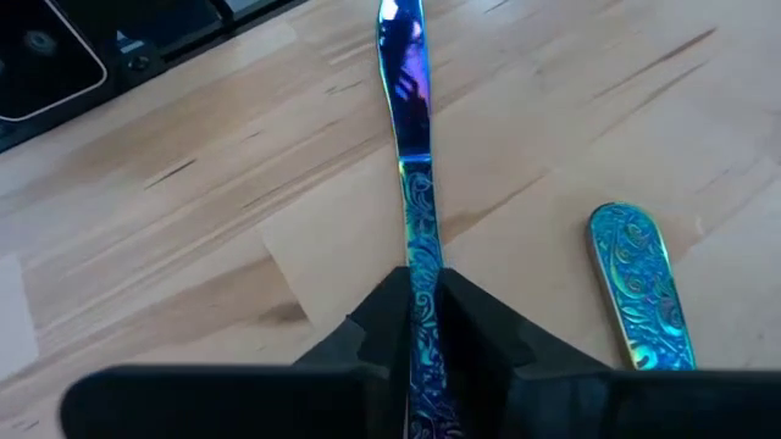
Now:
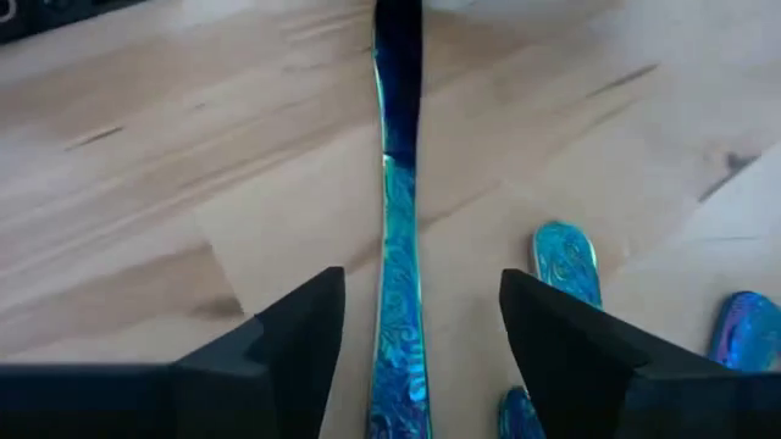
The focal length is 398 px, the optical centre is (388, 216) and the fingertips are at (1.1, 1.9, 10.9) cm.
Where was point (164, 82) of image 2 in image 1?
[225, 117]
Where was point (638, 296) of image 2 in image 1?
[716, 275]
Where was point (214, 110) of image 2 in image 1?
[267, 136]
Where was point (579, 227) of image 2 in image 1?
[639, 206]
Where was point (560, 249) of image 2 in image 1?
[620, 231]
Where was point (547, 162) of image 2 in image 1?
[597, 145]
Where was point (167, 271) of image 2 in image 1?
[237, 283]
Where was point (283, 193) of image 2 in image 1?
[333, 203]
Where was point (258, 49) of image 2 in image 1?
[302, 76]
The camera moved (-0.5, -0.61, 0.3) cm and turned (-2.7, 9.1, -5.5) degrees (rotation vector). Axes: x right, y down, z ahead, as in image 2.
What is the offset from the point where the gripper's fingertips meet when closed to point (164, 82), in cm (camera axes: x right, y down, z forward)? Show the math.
In image 1: (225, 117)
Lens distortion: small
Corrected for the turn = (225, 117) rotated by (2.7, -9.1, 5.5) degrees = (155, 68)
Parallax in y = 68 - 82 = -14 px
Pixels from centre = 68 - 216 = -148 px
Depth = (focal length · move down - pixels from centre · move ahead) / parallax = (398 · (-0.61) - (-148) · 0.3) / (-14) = (-242.78 - (-44.4)) / (-14) = -198.38 / (-14) = 14.2 cm
Right of the camera ≈ -8.1 cm
Down from the camera ≈ -4.9 cm
From the fingertips = (right, down, depth) - fingertips = (-8.1, -4.9, 14.2) - (1.1, 1.9, 10.9) = (-9.2, -6.8, 3.3) cm
Between the fingers? no
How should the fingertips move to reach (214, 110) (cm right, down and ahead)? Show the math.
In image 1: (267, 136)
Lens distortion: small
Corrected for the turn = (267, 136) rotated by (2.7, -9.1, 5.5) degrees = (202, 95)
Parallax in y = 95 - 110 = -15 px
Pixels from centre = 95 - 216 = -121 px
Depth = (focal length · move down - pixels from centre · move ahead) / parallax = (398 · (-0.61) - (-121) · 0.3) / (-15) = (-242.78 - (-36.3)) / (-15) = -206.48 / (-15) = 13.8 cm
Right of the camera = (x - centre x) · depth / focal length = (214 - 388) · 13.8 / 398 = -6.0 cm
Down from the camera = (y - centre y) · depth / focal length = (110 - 216) · 13.8 / 398 = -3.7 cm
From the fingertips = (right, down, depth) - fingertips = (-6.0, -3.7, 13.8) - (1.1, 1.9, 10.9) = (-7.1, -5.6, 2.9) cm
Between the fingers? no
